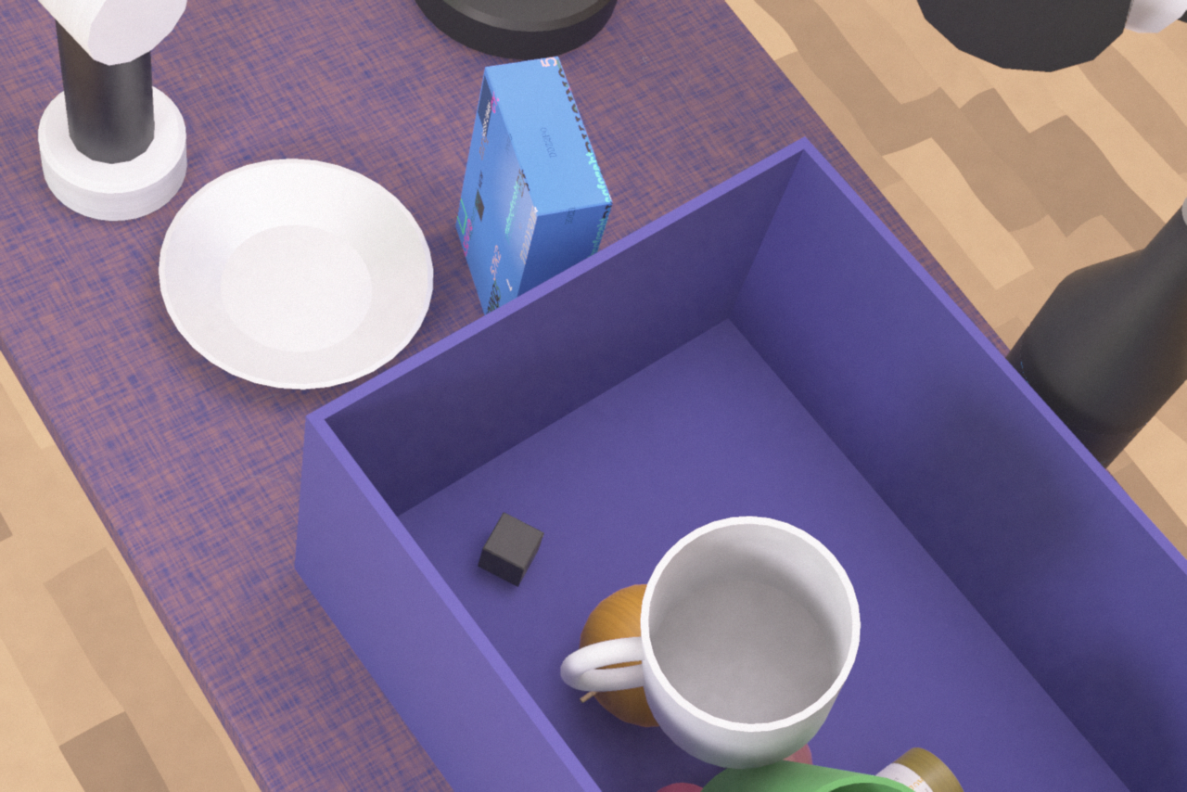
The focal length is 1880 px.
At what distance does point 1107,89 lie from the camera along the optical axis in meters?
2.207

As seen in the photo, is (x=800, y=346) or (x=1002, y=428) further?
(x=800, y=346)

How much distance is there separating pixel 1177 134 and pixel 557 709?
1.490 meters

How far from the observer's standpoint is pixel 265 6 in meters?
1.151

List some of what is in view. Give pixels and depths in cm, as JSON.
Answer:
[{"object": "plate", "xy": [296, 274], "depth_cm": 105.9}, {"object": "box", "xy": [529, 184], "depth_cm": 93.7}]

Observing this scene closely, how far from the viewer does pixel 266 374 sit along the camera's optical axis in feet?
3.309

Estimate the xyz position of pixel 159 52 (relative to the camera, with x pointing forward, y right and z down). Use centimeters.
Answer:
(112.1, -25.9, -20.5)

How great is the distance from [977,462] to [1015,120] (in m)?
1.284

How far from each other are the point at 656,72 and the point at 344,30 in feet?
0.639

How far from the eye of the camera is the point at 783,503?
1.042 m

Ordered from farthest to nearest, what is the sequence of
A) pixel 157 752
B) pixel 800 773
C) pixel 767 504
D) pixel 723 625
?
pixel 157 752 > pixel 767 504 > pixel 723 625 > pixel 800 773

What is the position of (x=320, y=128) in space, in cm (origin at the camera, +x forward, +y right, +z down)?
(111.4, -16.2, -15.9)

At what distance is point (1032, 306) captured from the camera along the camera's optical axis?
2037mm

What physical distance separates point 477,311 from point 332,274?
0.084 metres

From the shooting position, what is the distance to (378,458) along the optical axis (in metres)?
0.913

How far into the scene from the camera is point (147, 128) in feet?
3.383

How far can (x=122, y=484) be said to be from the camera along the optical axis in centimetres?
98.4
